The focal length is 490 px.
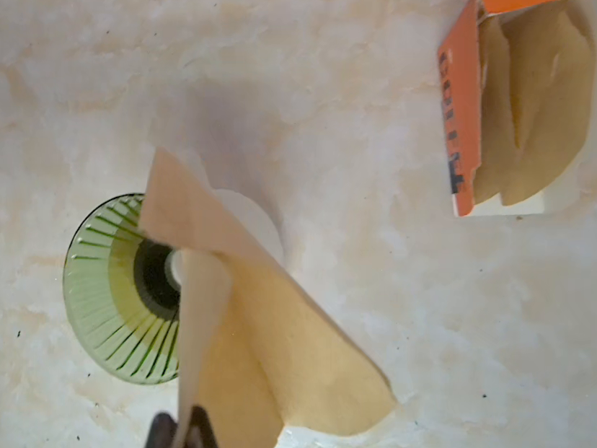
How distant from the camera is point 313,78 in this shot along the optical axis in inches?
15.17

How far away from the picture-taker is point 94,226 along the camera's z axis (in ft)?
0.850

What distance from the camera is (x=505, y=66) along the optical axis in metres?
0.271

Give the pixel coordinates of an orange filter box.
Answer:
(459, 107)

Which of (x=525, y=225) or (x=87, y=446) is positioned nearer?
(x=525, y=225)

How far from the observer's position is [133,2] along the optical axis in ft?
1.328

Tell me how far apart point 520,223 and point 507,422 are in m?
0.123

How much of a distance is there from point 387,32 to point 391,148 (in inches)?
3.23

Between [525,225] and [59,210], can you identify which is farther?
[59,210]

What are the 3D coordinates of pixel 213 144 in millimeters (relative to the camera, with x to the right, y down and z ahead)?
(-73, -63, 400)

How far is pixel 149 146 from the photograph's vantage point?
0.409m

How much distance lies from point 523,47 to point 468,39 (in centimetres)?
2.5

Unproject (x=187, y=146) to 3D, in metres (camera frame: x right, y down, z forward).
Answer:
(-0.097, -0.063, 0.404)

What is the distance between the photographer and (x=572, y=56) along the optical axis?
26.9cm

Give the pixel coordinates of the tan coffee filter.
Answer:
(262, 340)

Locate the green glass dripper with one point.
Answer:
(106, 302)

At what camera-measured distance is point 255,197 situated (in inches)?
15.64

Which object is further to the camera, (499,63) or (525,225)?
(525,225)

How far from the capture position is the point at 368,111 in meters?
0.380

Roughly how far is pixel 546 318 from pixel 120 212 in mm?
283
